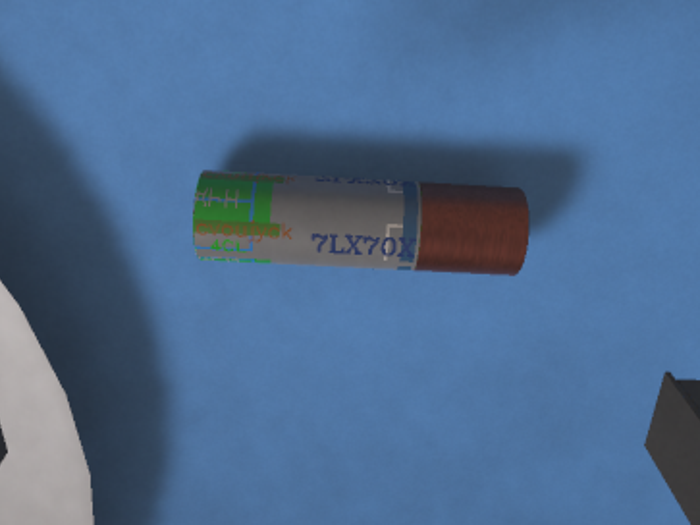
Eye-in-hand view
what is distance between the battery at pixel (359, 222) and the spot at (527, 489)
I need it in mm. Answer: About 99 millimetres.
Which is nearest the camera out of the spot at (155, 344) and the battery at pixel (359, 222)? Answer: It's the battery at pixel (359, 222).
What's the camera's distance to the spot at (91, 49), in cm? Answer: It's roughly 12.8 centimetres from the lens.
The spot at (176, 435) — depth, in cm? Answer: Around 17.0 centimetres.
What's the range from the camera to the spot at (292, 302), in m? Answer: Looks like 0.153 metres.
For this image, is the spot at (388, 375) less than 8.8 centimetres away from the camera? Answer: No
